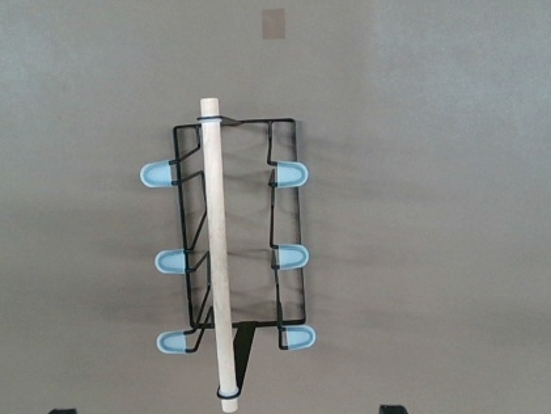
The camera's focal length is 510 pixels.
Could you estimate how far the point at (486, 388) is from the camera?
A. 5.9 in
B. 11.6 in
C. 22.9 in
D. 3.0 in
C. 22.9 in
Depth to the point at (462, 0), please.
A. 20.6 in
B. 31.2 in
A. 20.6 in
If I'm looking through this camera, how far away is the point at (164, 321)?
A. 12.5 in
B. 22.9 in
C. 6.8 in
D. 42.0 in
B. 22.9 in
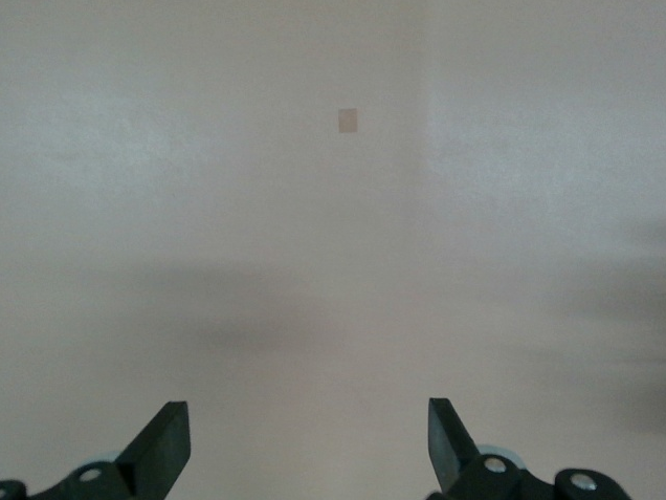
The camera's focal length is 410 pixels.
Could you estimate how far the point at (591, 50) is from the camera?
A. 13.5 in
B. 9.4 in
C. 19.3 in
C. 19.3 in
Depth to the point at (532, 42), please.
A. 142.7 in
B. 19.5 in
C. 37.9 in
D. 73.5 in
B. 19.5 in
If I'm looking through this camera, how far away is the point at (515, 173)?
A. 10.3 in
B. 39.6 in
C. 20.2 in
C. 20.2 in
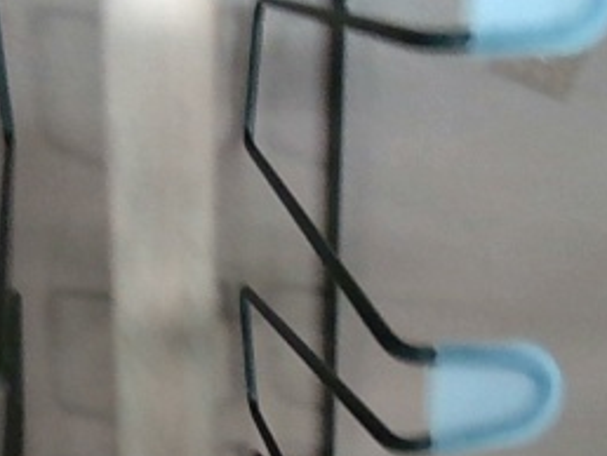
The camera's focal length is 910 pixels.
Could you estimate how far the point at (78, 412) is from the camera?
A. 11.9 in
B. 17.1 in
A. 11.9 in
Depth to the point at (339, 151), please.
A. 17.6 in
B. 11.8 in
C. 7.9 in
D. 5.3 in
B. 11.8 in
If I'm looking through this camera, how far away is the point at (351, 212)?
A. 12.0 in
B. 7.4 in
A. 12.0 in
